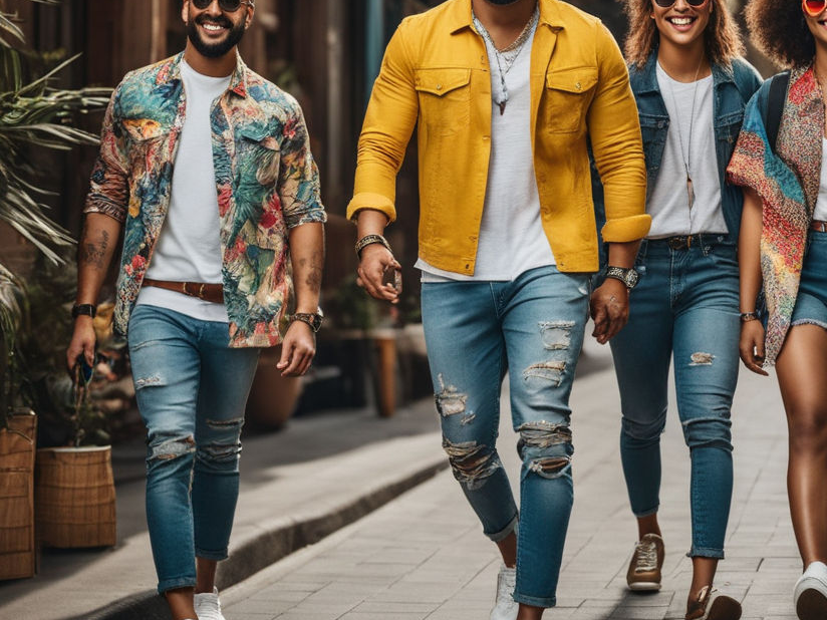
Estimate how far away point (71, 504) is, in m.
6.406
